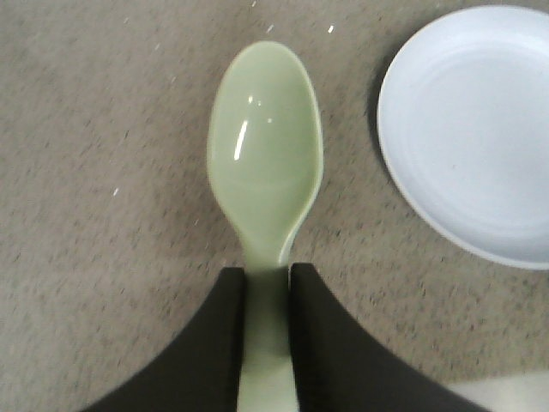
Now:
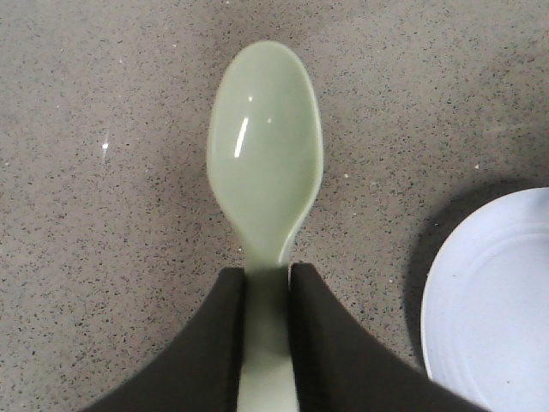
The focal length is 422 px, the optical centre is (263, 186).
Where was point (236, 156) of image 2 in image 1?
moved
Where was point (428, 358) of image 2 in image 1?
[393, 137]
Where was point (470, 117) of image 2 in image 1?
out of view
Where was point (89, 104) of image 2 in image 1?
out of view
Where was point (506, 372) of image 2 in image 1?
[462, 156]
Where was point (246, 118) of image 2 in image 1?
moved
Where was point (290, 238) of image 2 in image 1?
moved
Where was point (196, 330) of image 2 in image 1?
on the gripper
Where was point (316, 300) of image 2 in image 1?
on the gripper
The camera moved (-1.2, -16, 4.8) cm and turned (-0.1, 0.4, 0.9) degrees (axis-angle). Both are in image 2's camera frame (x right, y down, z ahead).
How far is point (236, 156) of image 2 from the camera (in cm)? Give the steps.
In image 1: it moved, so can't triangulate
Estimated depth: about 13.1 cm
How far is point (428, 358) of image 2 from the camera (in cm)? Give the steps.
In image 1: (393, 137)
Lens distortion: small
Corrected for the turn = (393, 137) rotated by (0.1, -0.4, -0.9) degrees = (389, 134)
Disparity in y = 134 - 358 = -224 px
Pixels from centre = 134 - 186 = -52 px
Depth = (focal length * move down - pixels from centre * move ahead) / disparity = (422 * (-16) - (-52) * 4.8) / (-224) = (-6752 - (-249.6)) / (-224) = -6502.4 / (-224) = 29.0 cm
